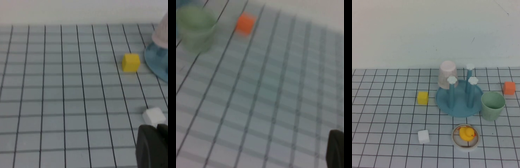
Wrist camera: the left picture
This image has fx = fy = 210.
From the lens, the white cube near (153,115) is about 52 centimeters away.
The point at (24,159) appears at a camera distance of 44 centimeters.
In this image, the depth of the point at (70,137) is roughly 48 centimeters.
The distance from the camera to the point at (96,31) minus the distance to the point at (110,97) comes out to 19 centimeters.
